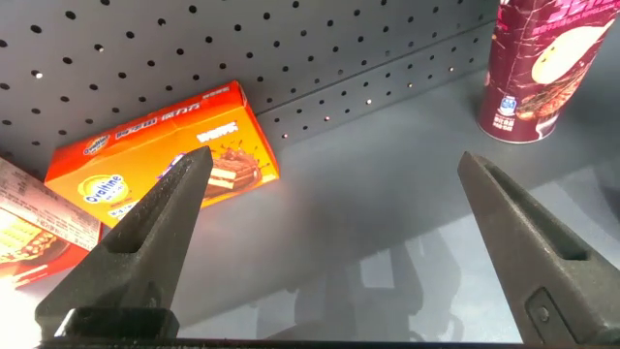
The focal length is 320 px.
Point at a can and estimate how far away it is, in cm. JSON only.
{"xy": [538, 67], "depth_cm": 23.5}
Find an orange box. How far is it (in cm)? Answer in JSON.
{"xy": [170, 145], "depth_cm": 25.6}
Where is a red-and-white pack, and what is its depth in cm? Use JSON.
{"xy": [30, 223], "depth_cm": 25.6}
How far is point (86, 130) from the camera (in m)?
0.264
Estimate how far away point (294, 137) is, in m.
0.344
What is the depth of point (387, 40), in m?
0.302
